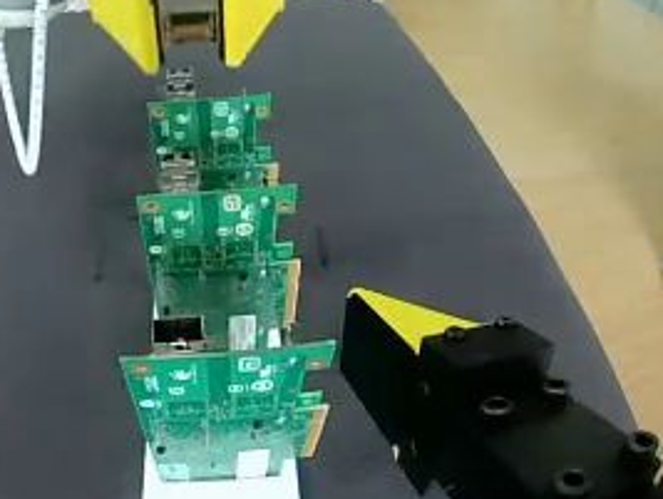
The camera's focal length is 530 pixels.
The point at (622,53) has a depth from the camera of 245.6 cm.
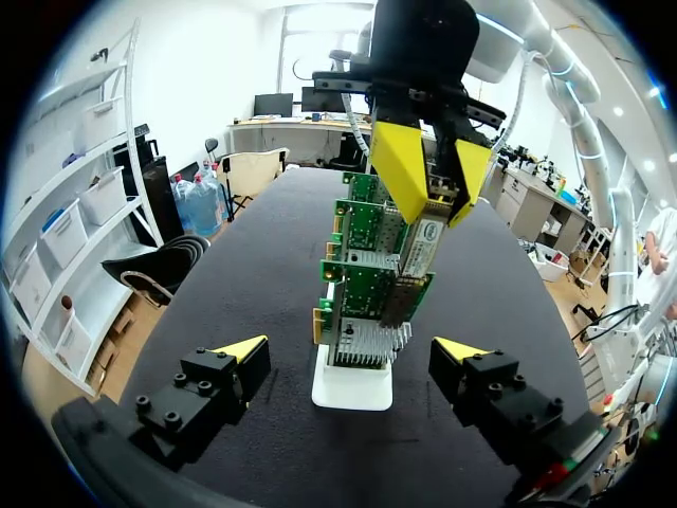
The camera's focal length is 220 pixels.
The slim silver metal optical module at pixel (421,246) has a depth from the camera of 10.1 cm.
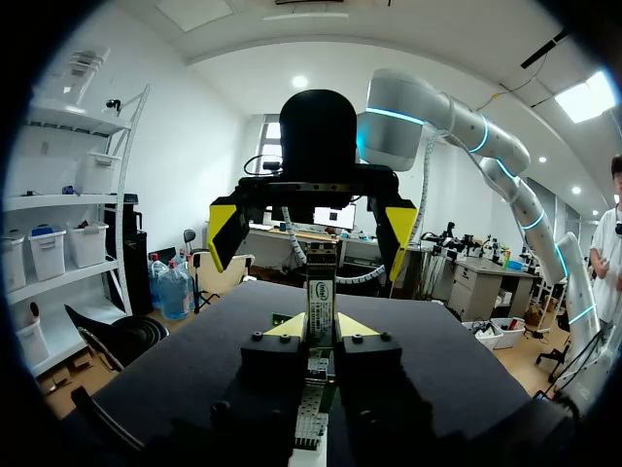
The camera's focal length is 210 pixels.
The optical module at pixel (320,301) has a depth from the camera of 10.1 cm.
